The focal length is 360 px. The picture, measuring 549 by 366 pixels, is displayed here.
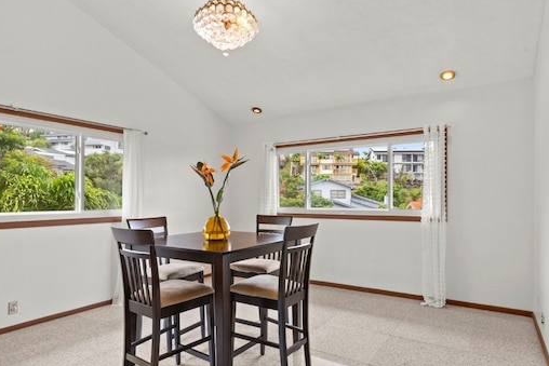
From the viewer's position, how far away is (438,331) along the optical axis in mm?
2956

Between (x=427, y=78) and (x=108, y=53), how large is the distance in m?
3.26

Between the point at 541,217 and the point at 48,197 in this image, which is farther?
the point at 48,197

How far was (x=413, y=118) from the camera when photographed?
4007mm

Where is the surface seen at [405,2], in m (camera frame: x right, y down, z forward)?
(1.01, -1.38, 2.84)

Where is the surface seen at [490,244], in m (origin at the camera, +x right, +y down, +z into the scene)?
(2.14, 0.61, 3.52)

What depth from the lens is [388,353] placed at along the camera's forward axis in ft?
8.35

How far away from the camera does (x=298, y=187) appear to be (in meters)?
4.97

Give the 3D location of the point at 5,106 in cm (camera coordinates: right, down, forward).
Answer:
(-223, -63, 311)

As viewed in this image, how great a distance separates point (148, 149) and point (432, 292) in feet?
11.6

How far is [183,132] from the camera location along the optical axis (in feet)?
15.5

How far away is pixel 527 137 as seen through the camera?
3372 millimetres

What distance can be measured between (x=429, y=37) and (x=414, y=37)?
123 mm

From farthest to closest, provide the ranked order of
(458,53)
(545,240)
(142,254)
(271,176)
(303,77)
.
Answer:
1. (271,176)
2. (303,77)
3. (458,53)
4. (545,240)
5. (142,254)

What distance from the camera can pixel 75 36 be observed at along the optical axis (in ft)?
11.7

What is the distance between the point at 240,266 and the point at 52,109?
7.49ft

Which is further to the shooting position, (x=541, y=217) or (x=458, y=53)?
(x=458, y=53)

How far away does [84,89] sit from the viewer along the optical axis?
366cm

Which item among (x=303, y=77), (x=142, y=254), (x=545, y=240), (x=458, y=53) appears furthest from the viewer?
(x=303, y=77)

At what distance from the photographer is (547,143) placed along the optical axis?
8.19 feet

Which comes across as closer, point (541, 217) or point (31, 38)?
point (541, 217)

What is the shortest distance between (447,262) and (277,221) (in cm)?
188

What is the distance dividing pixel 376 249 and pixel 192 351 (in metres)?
2.59
